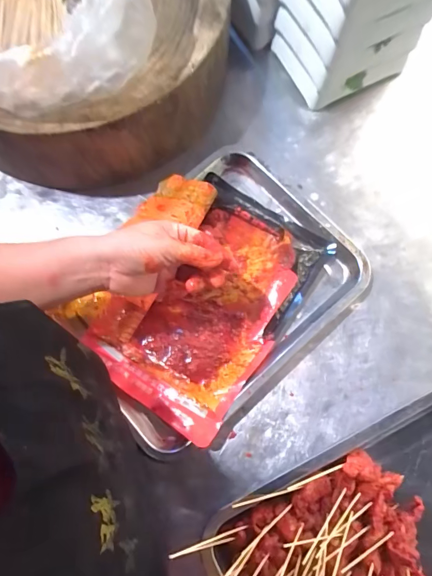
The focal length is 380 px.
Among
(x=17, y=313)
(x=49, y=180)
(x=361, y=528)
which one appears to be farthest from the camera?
(x=49, y=180)

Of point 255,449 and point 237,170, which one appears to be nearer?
point 255,449

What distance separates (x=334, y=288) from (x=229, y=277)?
0.130 metres

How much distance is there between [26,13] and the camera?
430 mm

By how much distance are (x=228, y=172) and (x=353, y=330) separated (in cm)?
26.4

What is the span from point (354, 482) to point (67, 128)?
485 millimetres

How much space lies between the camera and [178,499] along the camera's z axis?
404mm

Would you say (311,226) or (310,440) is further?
(311,226)

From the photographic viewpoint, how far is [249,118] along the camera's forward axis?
22.01 inches

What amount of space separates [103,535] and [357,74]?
0.589m

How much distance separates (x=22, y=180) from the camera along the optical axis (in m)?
0.513

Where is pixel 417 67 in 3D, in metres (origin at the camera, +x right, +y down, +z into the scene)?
(0.308, -0.335, 0.614)

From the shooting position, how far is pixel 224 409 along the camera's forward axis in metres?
0.411

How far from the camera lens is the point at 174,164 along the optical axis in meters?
0.536

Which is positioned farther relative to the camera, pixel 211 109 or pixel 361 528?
pixel 211 109

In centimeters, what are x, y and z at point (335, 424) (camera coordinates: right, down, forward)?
(14.0, 16.1, 43.5)

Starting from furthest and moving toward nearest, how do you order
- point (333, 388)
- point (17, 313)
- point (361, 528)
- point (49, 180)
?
1. point (49, 180)
2. point (333, 388)
3. point (361, 528)
4. point (17, 313)

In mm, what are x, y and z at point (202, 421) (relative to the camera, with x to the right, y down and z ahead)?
(-15, 149, 408)

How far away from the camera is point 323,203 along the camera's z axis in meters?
0.513

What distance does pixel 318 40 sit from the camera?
54.5 cm

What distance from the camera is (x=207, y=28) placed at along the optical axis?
1.476 feet

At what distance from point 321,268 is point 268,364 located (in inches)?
5.60

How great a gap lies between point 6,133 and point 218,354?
33.8 centimetres
